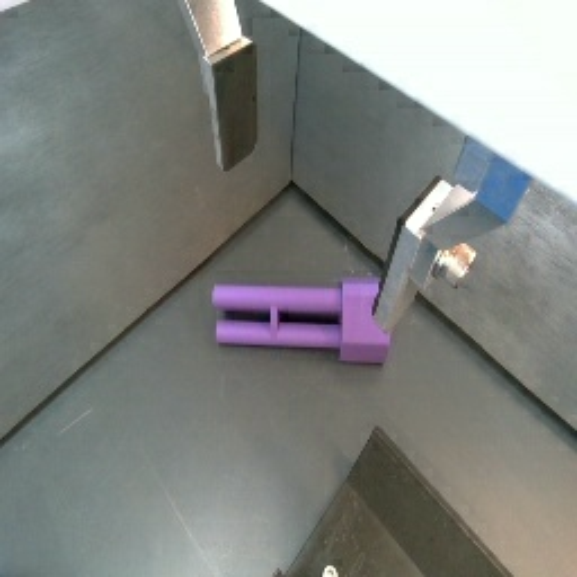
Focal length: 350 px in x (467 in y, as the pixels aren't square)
1. Not the pixel distance, the real one: how far is the surface at (188, 422) from the surface at (208, 463)? I need it in mm. Roughly is fine.
Around 32 mm.
2. What's the z-distance of the surface at (289, 215) from the camera? I need it in mm. Roughly is fine.
I'd estimate 396 mm.
3. Tell me how far into the scene the surface at (208, 463) sits, measured from the camera. I need it in mm. Roughly is fine.
276 mm, roughly.
4. How far into the scene is the surface at (217, 291), counting from the camera? I need it in mm. Roughly is fine.
About 303 mm from the camera.
5. Range to the surface at (251, 503)? I need it in mm. Roughly is fine.
Somewhere near 263 mm.
6. What is the distance between the camera and the surface at (188, 422)? I need it in mm. Roughly is fine.
Estimated at 291 mm.
